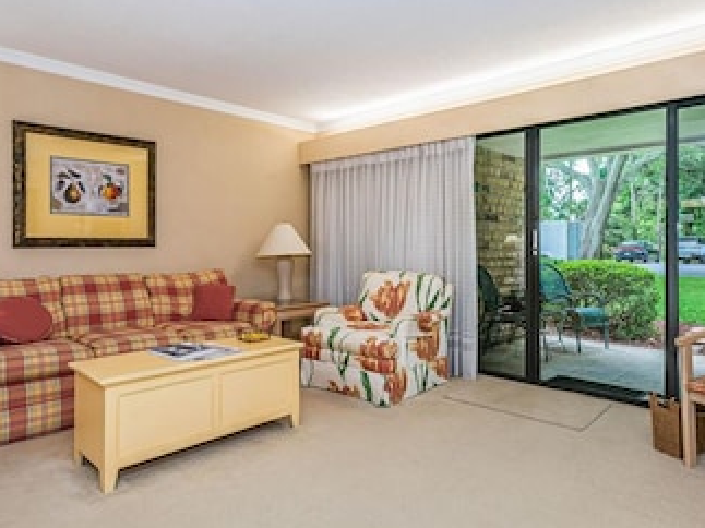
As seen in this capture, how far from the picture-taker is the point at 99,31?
11.2 feet

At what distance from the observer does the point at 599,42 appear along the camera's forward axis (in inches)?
138

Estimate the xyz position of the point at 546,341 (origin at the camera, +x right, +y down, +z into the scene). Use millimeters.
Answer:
(1591, 628, 4247)

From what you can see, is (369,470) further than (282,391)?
No

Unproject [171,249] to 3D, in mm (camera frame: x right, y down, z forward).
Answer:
(-1606, -130, 4732)

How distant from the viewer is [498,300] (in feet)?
14.7

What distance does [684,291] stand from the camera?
3.34 metres

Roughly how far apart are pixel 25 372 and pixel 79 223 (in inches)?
57.1

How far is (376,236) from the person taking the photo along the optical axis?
509 centimetres

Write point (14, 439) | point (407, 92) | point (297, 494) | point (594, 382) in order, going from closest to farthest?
point (297, 494) < point (14, 439) < point (594, 382) < point (407, 92)

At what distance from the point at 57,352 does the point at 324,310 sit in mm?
2094

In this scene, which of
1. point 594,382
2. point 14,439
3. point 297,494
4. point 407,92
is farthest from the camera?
point 407,92

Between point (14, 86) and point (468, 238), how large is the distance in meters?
3.63

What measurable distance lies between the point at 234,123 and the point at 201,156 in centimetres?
50

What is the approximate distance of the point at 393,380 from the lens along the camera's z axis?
12.2 feet

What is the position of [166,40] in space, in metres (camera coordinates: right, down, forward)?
(-1.23, -1.50, 3.53)

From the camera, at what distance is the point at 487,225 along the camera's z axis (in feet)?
14.6

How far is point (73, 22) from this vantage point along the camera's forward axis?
10.8ft

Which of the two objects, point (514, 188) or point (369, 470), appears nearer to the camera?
point (369, 470)

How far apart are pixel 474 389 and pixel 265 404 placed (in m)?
1.78

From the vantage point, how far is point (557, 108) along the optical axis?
3.72m

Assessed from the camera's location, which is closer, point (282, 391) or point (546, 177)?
point (282, 391)

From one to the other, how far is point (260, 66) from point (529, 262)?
260cm
